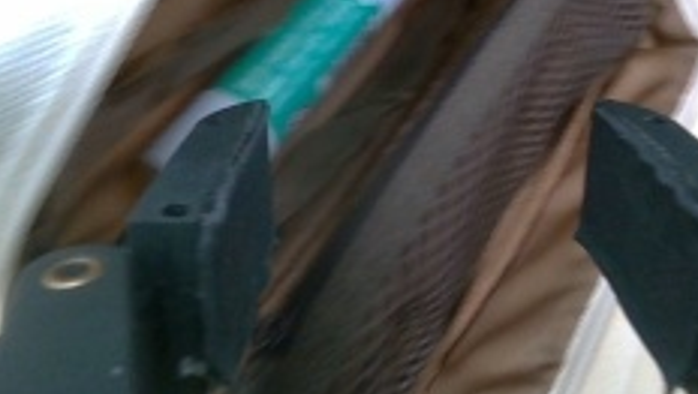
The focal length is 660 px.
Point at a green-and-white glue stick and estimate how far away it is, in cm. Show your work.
Location: (281, 73)
Endpoints: (256, 46), (314, 103)
Size in the image = √((314 − 256)² + (103 − 46)²) = 81 px
Real size ≈ 2.3 cm
Depth = focal length × real size / size in the image = 660 × 2.3 / 81 = 18.7 cm
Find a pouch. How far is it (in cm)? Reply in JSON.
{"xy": [425, 296], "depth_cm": 14.5}
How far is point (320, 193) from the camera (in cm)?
18.2
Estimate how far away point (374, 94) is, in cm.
20.4
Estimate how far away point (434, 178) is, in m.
0.15
